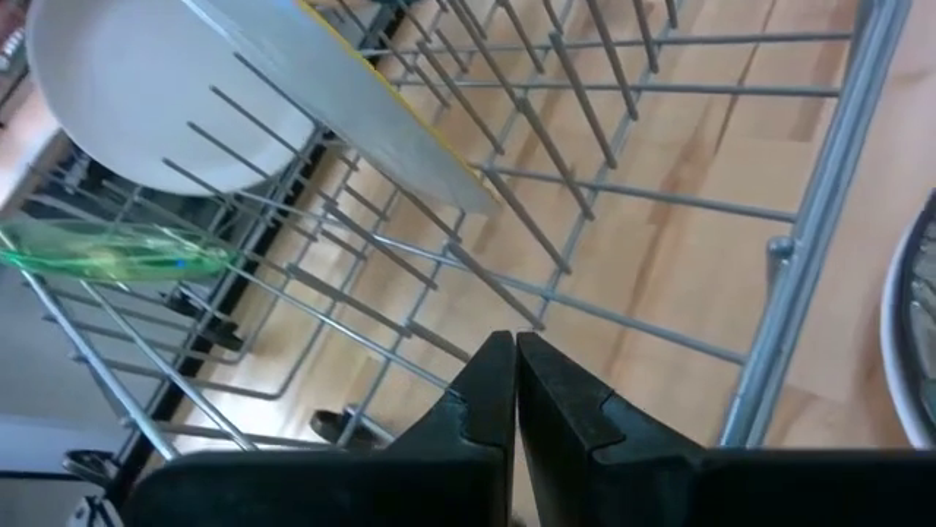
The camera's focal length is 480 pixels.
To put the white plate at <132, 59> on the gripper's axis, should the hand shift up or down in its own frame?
up

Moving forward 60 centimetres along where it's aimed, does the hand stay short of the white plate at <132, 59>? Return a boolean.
False

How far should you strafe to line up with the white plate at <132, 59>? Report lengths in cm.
27.2 to the left

